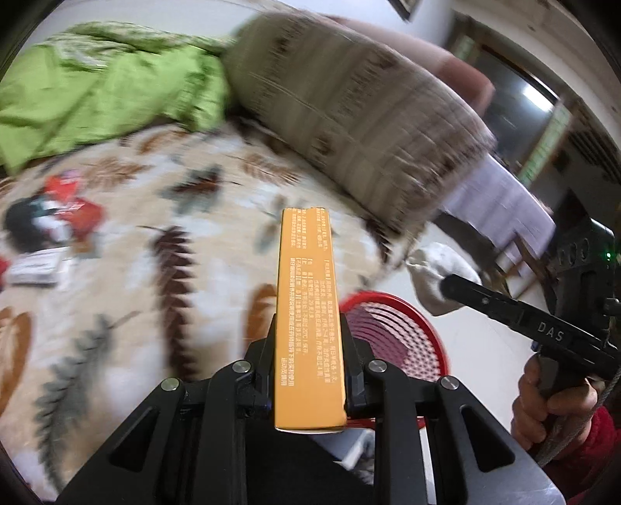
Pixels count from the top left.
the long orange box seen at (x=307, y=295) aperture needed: 2.2 centimetres
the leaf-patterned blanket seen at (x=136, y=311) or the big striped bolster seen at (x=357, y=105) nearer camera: The leaf-patterned blanket
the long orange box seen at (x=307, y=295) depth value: 8.8 centimetres
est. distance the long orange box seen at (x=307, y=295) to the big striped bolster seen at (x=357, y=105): 48.8 centimetres
